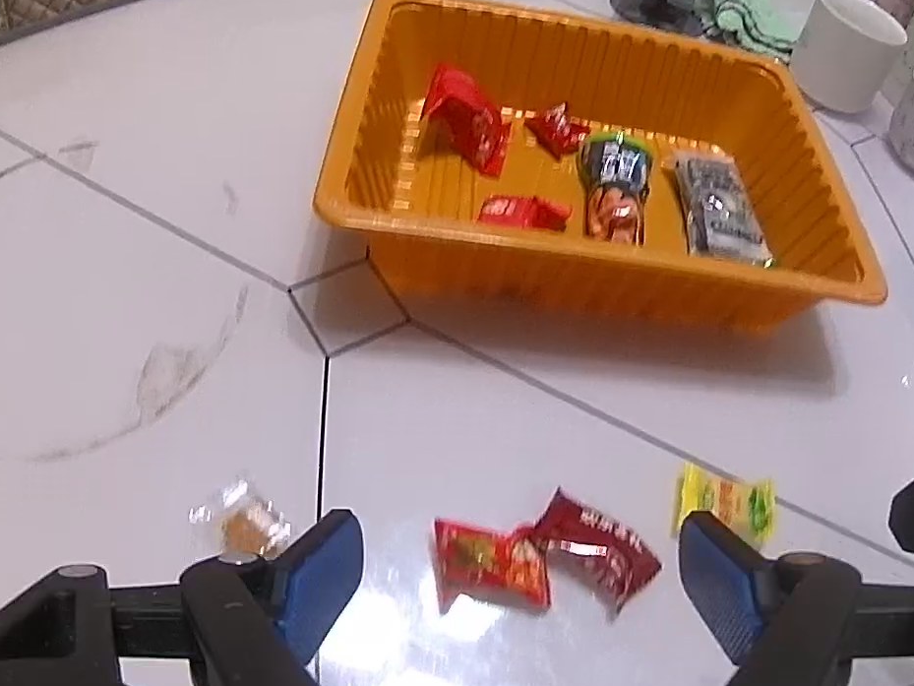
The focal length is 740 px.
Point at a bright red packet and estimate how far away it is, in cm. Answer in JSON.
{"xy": [479, 559], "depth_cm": 26.9}
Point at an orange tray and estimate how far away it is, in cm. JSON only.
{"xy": [676, 93], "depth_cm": 46.1}
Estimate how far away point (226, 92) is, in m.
0.431
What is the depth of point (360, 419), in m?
0.317
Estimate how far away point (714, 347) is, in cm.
38.3
